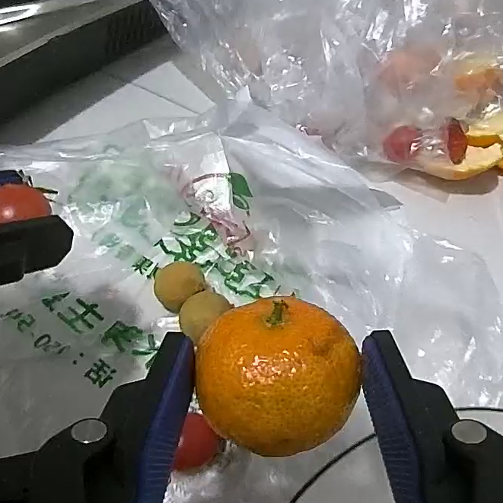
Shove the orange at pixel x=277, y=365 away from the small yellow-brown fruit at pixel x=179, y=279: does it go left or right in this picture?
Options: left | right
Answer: right
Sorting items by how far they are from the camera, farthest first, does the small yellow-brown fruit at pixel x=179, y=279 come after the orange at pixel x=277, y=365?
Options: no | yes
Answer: no
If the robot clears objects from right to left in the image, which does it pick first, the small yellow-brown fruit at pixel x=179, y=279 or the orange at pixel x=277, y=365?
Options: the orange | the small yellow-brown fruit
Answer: the orange
